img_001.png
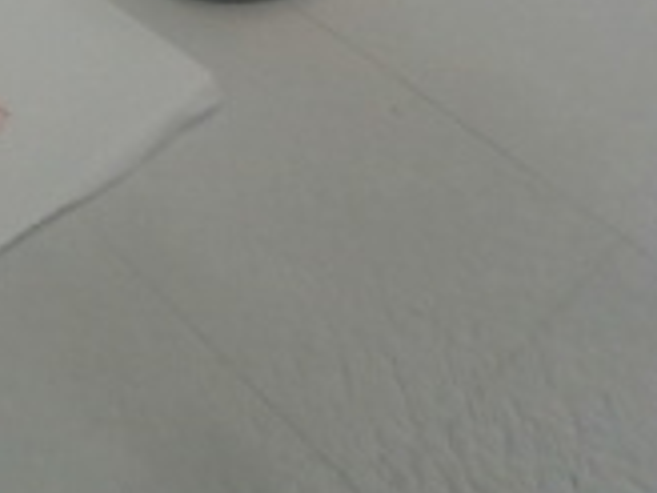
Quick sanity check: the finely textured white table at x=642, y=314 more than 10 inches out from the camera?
no
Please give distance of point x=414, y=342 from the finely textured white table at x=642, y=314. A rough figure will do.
about 2 inches
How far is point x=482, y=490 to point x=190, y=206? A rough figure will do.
about 4 inches
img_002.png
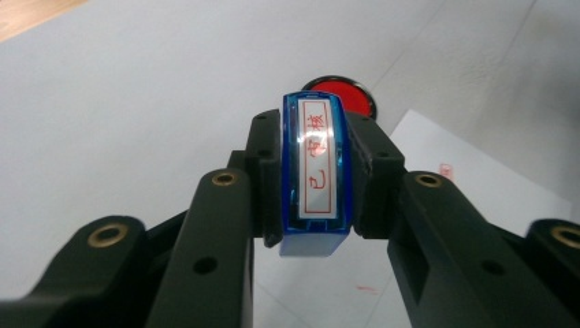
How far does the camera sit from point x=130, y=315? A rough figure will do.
about 2 inches
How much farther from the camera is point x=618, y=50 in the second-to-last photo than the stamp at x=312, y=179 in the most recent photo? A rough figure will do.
6 inches
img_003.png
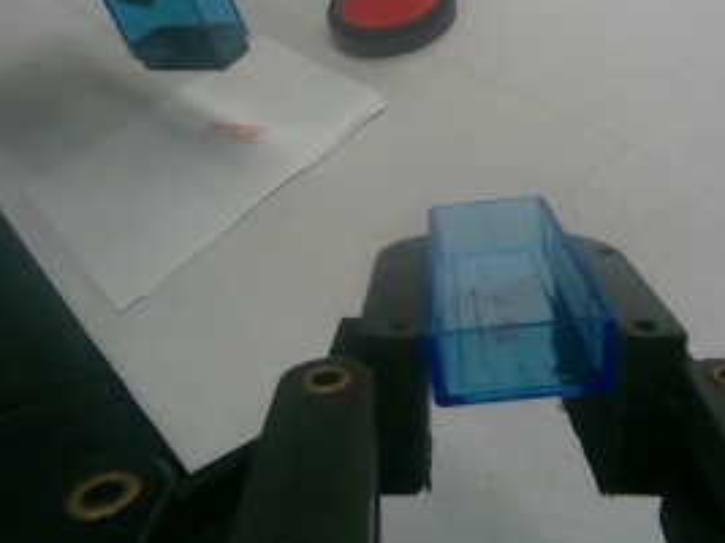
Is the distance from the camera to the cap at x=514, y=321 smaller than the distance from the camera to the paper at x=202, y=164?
yes
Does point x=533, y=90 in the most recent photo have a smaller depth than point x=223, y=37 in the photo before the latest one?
yes
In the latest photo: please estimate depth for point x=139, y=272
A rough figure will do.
about 10 inches
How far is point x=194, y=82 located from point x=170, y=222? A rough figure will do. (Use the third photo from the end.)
about 2 inches
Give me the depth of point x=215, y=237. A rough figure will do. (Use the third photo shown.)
about 10 inches
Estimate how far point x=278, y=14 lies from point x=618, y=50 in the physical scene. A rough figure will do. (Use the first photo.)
about 4 inches
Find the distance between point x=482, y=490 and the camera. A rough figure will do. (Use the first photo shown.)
about 7 inches
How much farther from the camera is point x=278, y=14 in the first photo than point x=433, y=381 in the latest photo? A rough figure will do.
7 inches
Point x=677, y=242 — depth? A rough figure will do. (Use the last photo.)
about 8 inches
